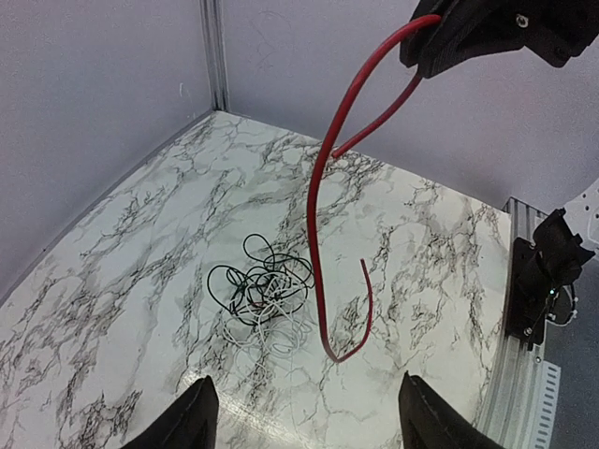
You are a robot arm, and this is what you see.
<question>How far away does the point at column 116, row 80 sit from the point where this was shot? A rough figure will do.</question>
<answer>47 cm</answer>
<question>Estimate depth: the point at column 313, row 164. A rough figure will do.</question>
<answer>59 cm</answer>
<question>Give the depth of the point at column 48, row 333 relative to the camera. A rough figure will do.</question>
<answer>34 cm</answer>
<question>Please determine how far apart the point at column 313, row 164 and the point at column 234, row 192 are. A rough figure will do.</question>
<answer>16 cm</answer>
